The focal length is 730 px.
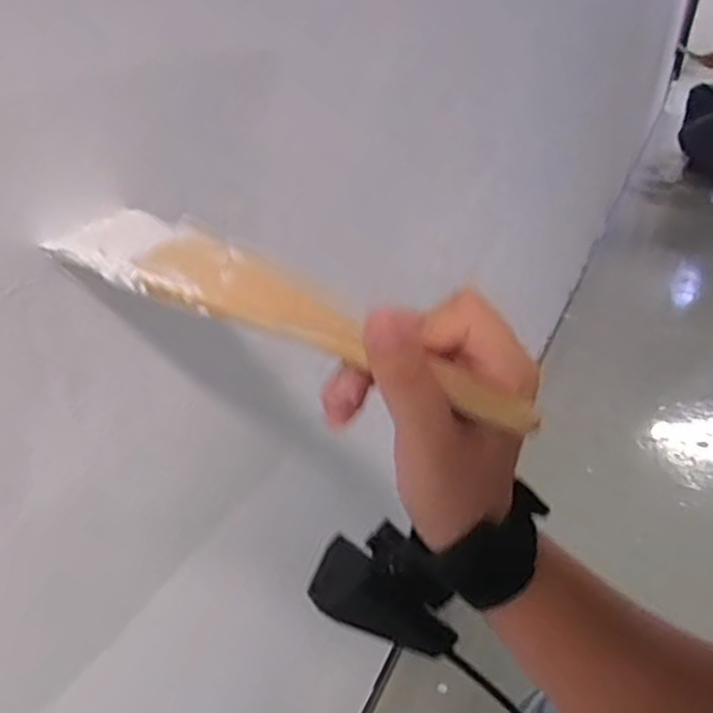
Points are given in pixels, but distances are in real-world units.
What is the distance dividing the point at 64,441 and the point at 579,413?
5.989 feet

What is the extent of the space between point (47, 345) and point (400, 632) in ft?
0.647

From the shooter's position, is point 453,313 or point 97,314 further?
point 97,314

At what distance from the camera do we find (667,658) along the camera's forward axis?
0.328 meters

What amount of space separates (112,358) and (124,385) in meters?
0.018

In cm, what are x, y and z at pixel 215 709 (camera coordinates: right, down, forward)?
(-17.2, 43.0, 89.5)

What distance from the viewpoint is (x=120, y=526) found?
0.391 m

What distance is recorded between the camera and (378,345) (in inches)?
10.12

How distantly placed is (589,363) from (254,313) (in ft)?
6.575

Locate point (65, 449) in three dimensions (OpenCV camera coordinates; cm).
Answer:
(-13.4, 4.3, 33.8)

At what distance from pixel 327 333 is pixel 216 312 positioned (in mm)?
42

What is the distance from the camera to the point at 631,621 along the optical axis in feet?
1.080

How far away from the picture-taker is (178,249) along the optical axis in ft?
0.962

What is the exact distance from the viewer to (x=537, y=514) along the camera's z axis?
0.313 metres

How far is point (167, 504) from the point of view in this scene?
428 millimetres

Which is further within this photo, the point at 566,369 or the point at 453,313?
the point at 566,369

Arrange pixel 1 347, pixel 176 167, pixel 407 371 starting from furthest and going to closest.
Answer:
pixel 176 167 > pixel 1 347 > pixel 407 371

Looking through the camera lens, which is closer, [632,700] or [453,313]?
[453,313]

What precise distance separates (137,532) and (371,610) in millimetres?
159

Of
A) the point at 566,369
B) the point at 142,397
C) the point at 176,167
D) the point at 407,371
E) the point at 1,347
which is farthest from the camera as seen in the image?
the point at 176,167

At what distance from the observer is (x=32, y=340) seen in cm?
30.5

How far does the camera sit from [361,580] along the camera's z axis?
305 millimetres

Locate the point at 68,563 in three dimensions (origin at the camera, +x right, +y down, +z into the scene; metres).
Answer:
(-0.139, 0.100, 0.355)
